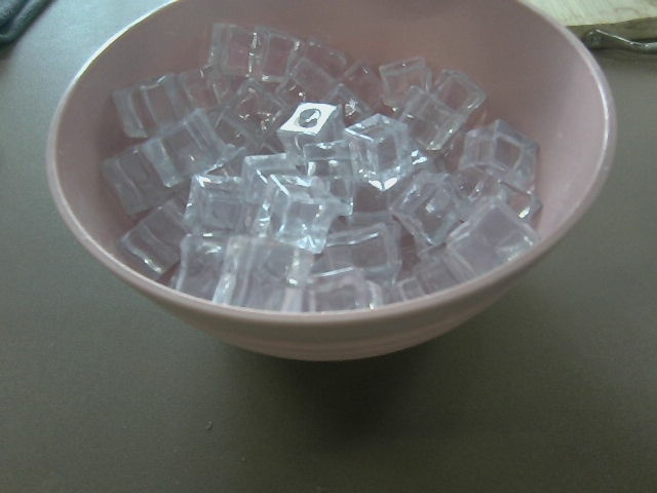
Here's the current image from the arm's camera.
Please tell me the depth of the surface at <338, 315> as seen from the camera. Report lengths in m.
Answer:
The distance between the lens and the surface at <338, 315> is 0.116 m.
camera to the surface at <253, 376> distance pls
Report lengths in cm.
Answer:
Relative to the camera, the surface at <253, 376> sits at a depth of 21.1 cm.
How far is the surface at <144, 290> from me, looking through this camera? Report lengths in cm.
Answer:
Looking through the camera, the surface at <144, 290> is about 12.5 cm away.
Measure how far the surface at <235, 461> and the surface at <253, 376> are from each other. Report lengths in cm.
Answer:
Going straight from the surface at <235, 461> to the surface at <253, 376> covers 3.6 cm.
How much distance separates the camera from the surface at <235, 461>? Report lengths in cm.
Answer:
In camera coordinates, the surface at <235, 461> has a depth of 19.0 cm.
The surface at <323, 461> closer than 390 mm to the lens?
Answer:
Yep
